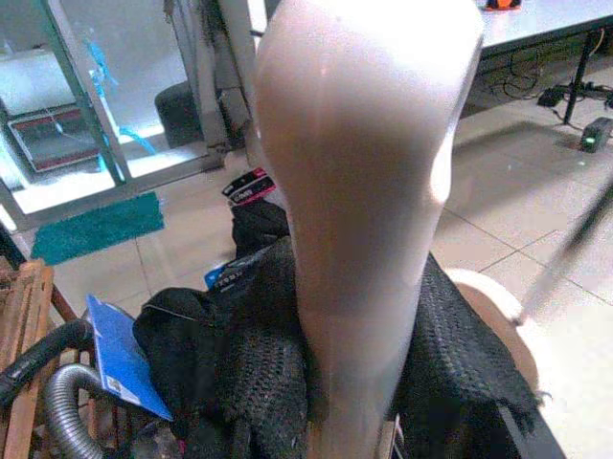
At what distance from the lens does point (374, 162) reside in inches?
2.40

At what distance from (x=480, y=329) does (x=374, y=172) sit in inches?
1.23

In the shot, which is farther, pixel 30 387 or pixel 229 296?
pixel 229 296

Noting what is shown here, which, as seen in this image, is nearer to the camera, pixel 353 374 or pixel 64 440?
pixel 353 374

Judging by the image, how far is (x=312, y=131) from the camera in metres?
0.06

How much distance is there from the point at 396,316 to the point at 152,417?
648 millimetres

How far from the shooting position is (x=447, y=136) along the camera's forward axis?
0.212 ft

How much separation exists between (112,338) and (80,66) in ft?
3.87

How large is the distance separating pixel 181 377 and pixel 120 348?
13.8 centimetres

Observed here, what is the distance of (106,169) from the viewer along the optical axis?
1665 mm

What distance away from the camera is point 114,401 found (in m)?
0.57

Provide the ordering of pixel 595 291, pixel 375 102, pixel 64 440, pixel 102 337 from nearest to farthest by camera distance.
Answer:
pixel 375 102
pixel 64 440
pixel 102 337
pixel 595 291

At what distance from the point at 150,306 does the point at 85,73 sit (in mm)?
1153

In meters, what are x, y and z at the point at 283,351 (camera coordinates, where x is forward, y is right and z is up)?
(0.060, -0.004, -0.019)

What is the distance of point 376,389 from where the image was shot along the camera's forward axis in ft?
0.21

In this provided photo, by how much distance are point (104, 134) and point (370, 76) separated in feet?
5.77

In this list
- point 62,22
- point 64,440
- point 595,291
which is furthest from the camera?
point 62,22

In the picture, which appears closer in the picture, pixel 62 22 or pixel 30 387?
pixel 30 387

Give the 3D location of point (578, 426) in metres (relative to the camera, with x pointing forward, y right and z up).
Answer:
(0.751, 0.516, -0.376)

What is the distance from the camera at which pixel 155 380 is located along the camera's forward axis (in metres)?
0.64

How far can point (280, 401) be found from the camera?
56 mm

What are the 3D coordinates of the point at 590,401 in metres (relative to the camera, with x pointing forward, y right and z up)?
(0.786, 0.565, -0.342)

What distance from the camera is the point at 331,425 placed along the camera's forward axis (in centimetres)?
7.0
